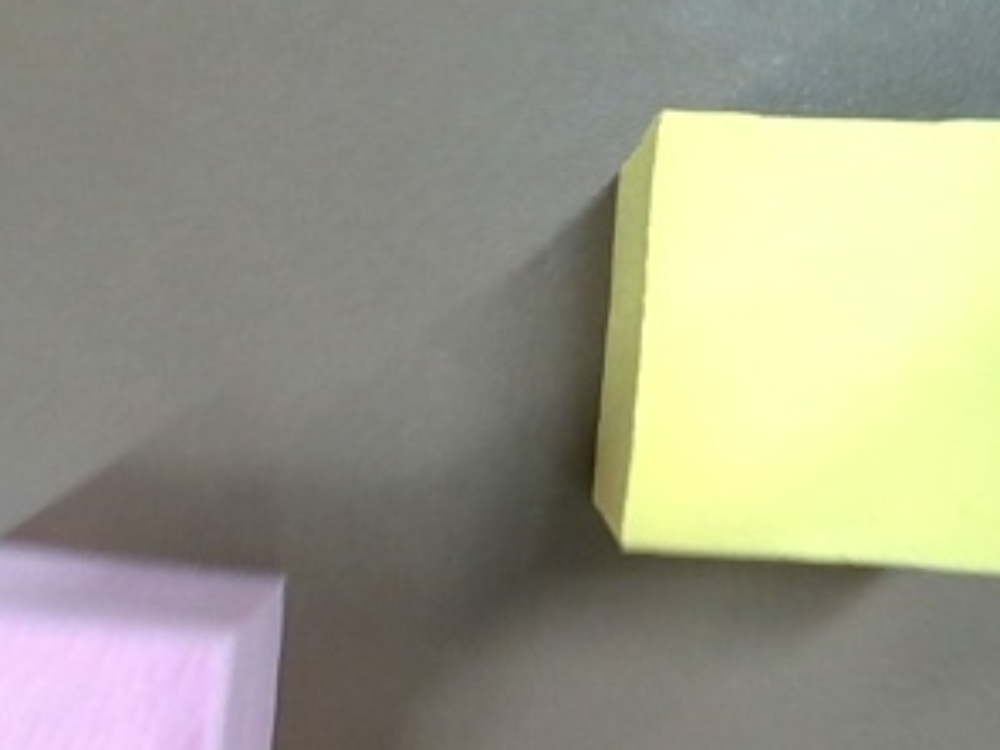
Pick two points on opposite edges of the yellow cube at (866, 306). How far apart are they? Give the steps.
Physical span: about 6.0 cm
Opposite edges: (851, 561), (878, 122)
Apparent span = sqrt((878 - 851)^2 + (561 - 122)^2) = 440 px
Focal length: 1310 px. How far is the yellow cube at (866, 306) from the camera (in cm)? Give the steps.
Distance from the camera = focal length * physical span / apparent span = 1310 * 6.0 / 440 = 17.9 cm
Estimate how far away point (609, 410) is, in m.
0.221
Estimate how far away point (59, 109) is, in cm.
24.5
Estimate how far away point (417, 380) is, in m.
0.245
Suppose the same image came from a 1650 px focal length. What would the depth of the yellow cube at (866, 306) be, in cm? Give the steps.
Distance from the camera = focal length * physical span / apparent span = 1650 * 6.0 / 440 = 22.5 cm
